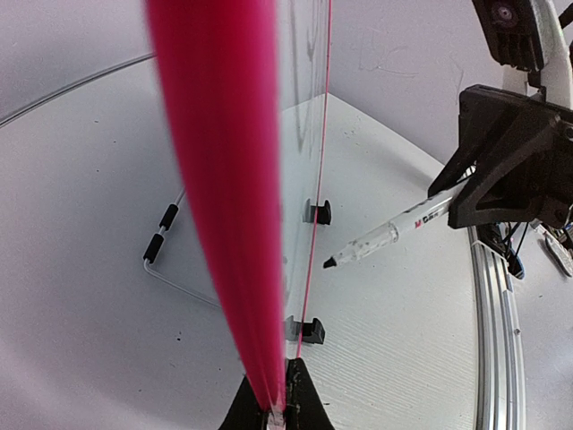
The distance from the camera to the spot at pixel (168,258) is 269 mm.
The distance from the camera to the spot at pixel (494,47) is 119 mm.
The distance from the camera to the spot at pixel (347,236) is 373 mm.
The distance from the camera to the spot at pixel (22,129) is 295 mm.
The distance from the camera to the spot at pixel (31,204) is 241 mm.
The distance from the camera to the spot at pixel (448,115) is 634 mm.
